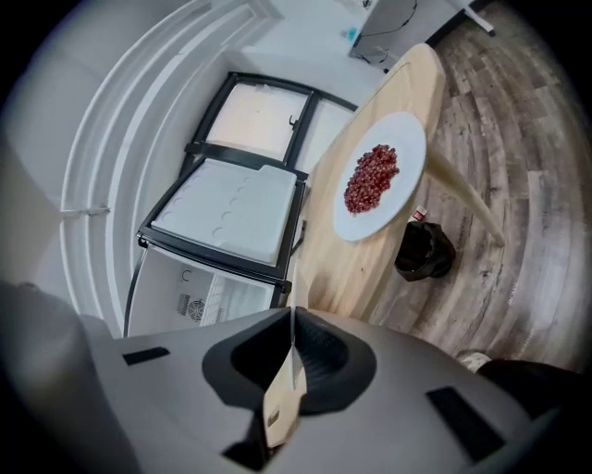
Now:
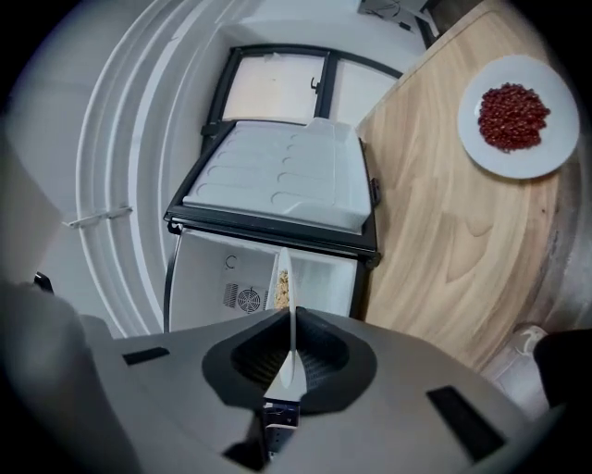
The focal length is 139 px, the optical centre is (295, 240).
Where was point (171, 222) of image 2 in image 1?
[141, 238]
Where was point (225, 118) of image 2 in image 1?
[208, 141]
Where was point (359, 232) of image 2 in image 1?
[273, 265]
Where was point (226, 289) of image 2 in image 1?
[179, 298]
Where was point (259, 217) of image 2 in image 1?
[200, 246]
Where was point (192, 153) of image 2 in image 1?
[173, 168]
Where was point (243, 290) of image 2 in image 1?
[193, 301]
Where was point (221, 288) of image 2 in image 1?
[175, 297]
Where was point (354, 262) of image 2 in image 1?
[272, 286]
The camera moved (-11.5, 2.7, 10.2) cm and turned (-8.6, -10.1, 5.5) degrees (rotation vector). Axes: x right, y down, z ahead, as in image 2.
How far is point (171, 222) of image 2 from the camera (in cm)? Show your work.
Match in image 1: (141, 238)
Lens distortion: too large to triangulate
Depth ≈ 25.0 cm
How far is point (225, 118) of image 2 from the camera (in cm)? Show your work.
Match in image 1: (208, 141)
Lens distortion: too large to triangulate
Depth ≈ 79.6 cm
